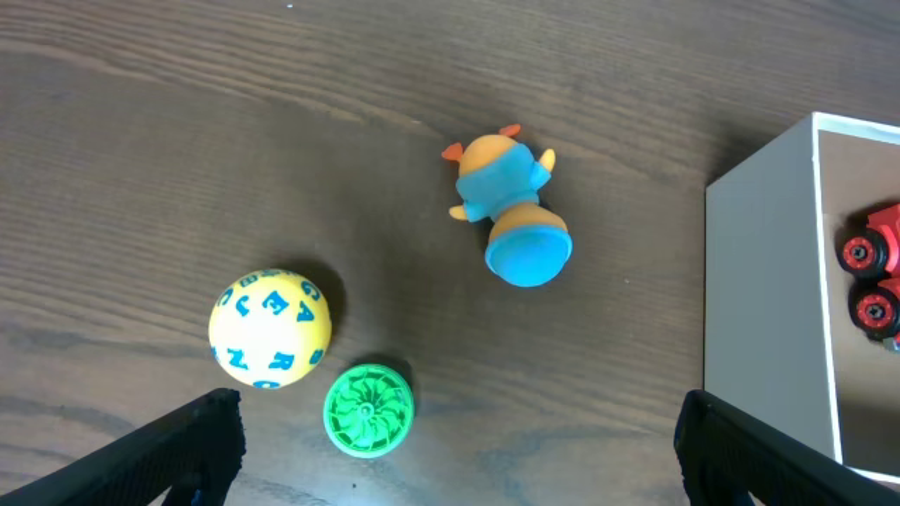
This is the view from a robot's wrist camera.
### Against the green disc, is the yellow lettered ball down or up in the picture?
up

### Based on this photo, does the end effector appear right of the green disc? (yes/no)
yes

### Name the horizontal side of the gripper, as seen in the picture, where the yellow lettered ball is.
left

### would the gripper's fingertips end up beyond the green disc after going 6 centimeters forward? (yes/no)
no

